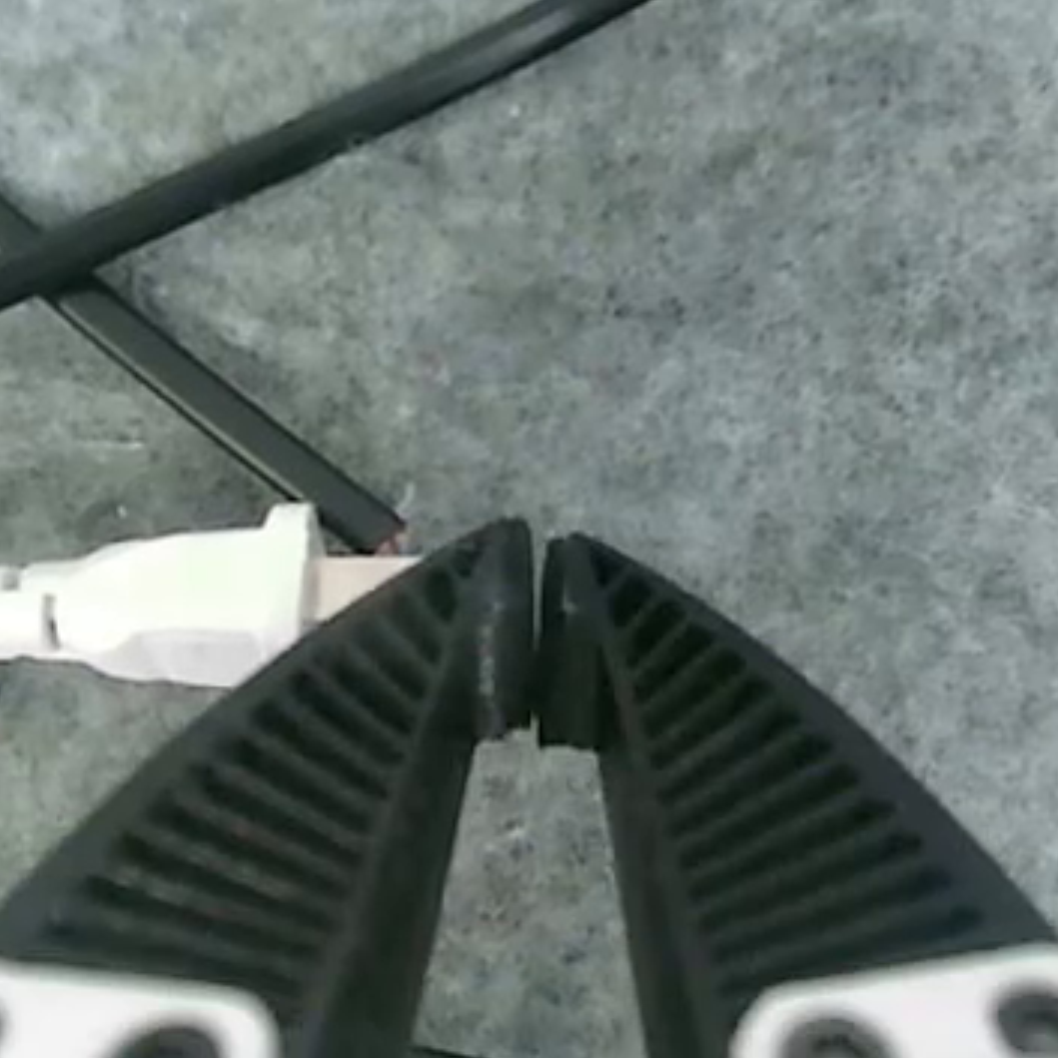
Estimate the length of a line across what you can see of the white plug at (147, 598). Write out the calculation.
Physical size ≈ 1.3 cm
Edges: (136, 540), (163, 682)
Size in the image = √((163 − 136)² + (682 − 540)²) = 145 px
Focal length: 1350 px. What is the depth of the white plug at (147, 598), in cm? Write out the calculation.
Depth = focal length × physical size / size in the image = 1350 × 1.3 / 145 = 12.1 cm
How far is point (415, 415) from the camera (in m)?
0.143
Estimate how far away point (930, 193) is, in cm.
14.6
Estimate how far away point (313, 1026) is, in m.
0.075
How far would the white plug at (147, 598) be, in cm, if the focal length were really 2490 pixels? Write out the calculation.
Depth = focal length × physical size / size in the image = 2490 × 1.3 / 145 = 22.3 cm
